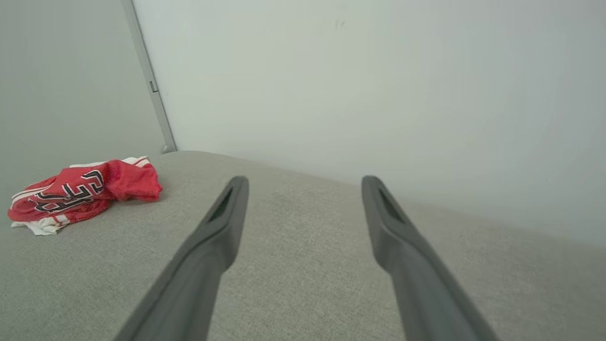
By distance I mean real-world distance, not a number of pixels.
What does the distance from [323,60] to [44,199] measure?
53.8cm

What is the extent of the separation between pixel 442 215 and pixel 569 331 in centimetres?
18.8

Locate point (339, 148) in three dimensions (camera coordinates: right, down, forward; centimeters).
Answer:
(8.6, -5.3, 66.1)

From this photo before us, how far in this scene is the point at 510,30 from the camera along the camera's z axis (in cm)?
41.8

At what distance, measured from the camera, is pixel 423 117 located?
1.759 feet

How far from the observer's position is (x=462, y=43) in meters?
0.457

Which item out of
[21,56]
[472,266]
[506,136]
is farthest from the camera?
[21,56]

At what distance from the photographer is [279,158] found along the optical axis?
0.779m

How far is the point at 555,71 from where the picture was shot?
0.409 meters

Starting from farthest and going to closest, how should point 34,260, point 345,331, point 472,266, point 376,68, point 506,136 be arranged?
point 376,68, point 506,136, point 34,260, point 472,266, point 345,331

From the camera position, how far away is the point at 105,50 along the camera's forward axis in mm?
789

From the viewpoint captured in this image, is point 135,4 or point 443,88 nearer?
point 443,88

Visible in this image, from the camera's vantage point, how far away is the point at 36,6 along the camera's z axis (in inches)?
25.25

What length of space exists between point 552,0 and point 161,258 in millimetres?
628

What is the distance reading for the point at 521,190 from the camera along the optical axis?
0.499 m

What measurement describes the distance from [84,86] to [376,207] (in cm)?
95.4

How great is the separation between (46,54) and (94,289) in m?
0.699

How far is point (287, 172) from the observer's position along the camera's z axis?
0.559 meters

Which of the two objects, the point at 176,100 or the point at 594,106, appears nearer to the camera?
the point at 594,106

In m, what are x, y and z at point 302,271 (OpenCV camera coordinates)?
(0.000, 0.110, 0.308)

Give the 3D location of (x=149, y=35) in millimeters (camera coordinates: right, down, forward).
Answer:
(-472, -416, 853)

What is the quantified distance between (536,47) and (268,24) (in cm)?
49.9
